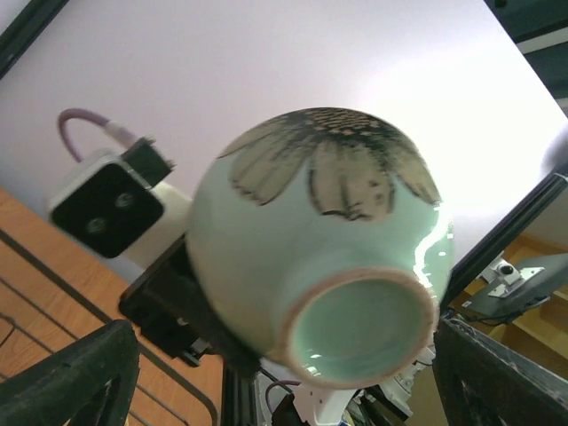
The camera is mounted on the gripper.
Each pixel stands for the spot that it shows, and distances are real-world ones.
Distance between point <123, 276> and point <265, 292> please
0.709 metres
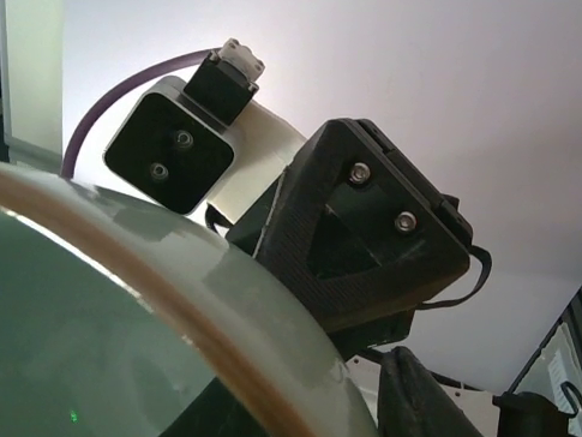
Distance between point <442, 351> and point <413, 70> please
0.504 metres
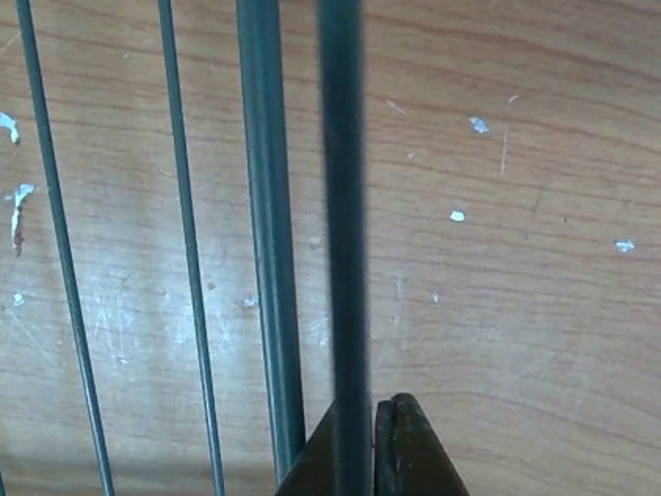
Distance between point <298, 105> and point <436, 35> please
0.036 metres
